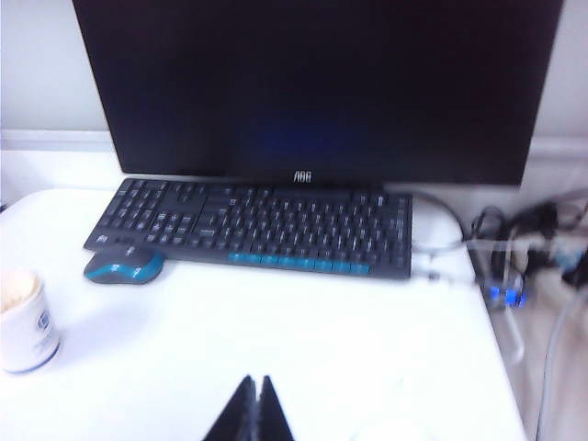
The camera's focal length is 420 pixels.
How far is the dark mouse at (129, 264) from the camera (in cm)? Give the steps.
Real size: about 9.3 cm
Edge pixels: (87, 264), (162, 264)
Size in the image = 162 - 87 = 75 px
Depth = focal length * real size / size in the image = 420 * 9.3 / 75 = 52.1 cm
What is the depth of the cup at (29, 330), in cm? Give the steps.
Real size: about 9.6 cm
Edge pixels: (29, 271), (29, 370)
Size in the image = 370 - 271 = 99 px
Depth = focal length * real size / size in the image = 420 * 9.6 / 99 = 40.7 cm
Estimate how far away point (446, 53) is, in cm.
44.3
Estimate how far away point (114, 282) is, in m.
0.53
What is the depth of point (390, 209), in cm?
56.1
